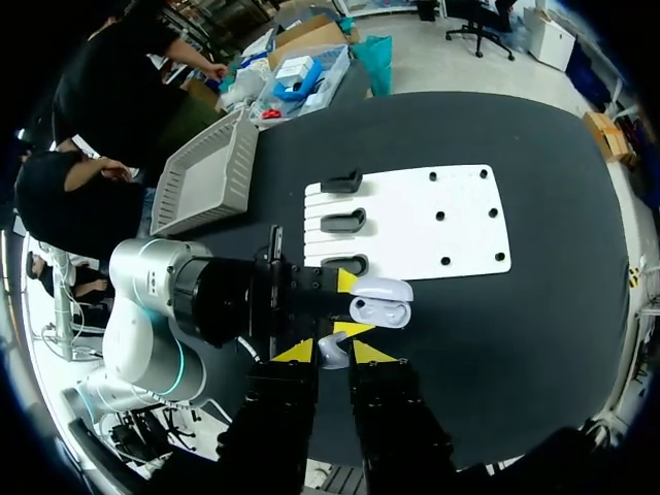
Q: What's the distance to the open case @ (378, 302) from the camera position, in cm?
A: 16.7 centimetres.
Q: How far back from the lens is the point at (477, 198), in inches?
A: 9.7 inches.
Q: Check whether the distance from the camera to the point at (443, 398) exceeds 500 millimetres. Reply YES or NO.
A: NO.
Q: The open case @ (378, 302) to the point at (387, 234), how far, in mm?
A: 144 millimetres.
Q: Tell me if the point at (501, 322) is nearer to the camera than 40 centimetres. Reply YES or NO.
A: YES.
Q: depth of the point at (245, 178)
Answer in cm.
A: 38.9 centimetres.
